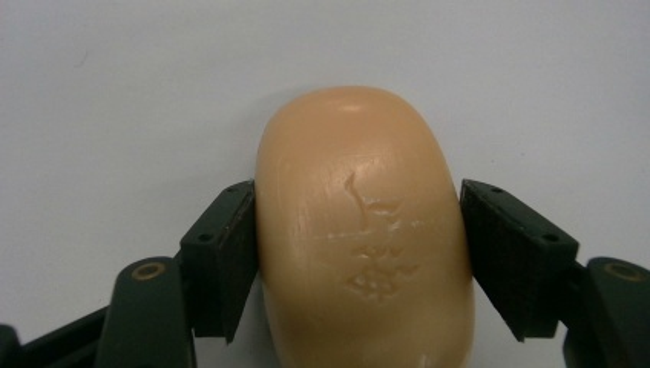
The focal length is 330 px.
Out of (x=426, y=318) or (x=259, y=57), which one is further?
(x=259, y=57)

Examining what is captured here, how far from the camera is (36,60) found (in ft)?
0.38

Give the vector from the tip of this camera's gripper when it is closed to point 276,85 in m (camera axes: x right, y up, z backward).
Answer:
(-0.028, 0.045, -0.011)

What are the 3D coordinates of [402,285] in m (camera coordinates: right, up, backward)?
(0.018, -0.023, -0.076)

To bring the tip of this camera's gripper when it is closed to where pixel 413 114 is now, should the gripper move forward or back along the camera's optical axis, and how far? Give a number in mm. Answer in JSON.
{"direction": "back", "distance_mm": 20}

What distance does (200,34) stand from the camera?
12.7 centimetres

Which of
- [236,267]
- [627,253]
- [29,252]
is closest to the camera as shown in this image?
[236,267]

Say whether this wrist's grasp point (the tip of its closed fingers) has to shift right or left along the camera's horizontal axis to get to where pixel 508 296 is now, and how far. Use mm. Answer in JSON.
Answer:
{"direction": "right", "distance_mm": 32}

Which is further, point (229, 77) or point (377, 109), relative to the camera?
point (229, 77)

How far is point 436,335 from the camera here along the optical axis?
0.07m

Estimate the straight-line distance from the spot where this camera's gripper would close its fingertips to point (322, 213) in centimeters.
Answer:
3.7

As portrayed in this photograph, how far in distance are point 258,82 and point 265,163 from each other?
5.1 centimetres

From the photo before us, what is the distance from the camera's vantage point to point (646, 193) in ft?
0.43

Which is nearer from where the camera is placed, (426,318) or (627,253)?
(426,318)

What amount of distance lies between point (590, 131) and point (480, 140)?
5.0 cm

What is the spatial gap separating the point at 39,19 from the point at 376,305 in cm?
15.3

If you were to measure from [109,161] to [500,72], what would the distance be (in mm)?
153

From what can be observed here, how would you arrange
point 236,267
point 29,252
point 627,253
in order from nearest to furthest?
point 236,267 < point 29,252 < point 627,253

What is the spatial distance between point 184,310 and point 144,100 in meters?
0.09

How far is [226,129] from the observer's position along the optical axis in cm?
11.8

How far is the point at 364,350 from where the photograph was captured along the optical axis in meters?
0.07

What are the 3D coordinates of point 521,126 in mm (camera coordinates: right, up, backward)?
(78, 23, -132)

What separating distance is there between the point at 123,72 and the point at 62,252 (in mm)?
64

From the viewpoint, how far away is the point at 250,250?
3.30 inches

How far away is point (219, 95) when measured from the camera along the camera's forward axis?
0.12 meters

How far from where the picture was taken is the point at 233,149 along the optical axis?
0.381 feet

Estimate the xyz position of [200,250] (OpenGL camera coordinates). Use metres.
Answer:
(-0.025, -0.013, -0.065)
